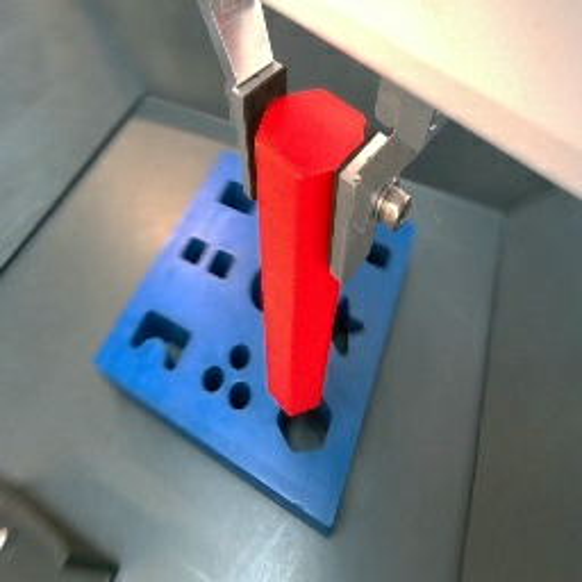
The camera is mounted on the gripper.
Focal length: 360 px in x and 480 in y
<question>Tell me how far into the scene pixel 487,530 sits, measured from the camera. (in m)</question>
<answer>Around 0.268 m.</answer>
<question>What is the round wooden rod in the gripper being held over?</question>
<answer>The gripper is holding a red hexagonal peg, not a round wooden rod, and it is over a blue board with holes.</answer>
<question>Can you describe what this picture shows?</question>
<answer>A metal gripper holds a long red hexagonal peg over a blue board with holes of different shapes, which sits in a gray metal bin.</answer>
<question>Between pixel 71,135 and pixel 510,546, what's closest to the camera?</question>
<answer>Pixel 510,546.</answer>
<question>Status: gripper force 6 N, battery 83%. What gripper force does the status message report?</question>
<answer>The status message reports a gripper force of 6 N.</answer>
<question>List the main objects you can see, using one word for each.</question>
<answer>Gripper, peg, board, bolt, bin</answer>
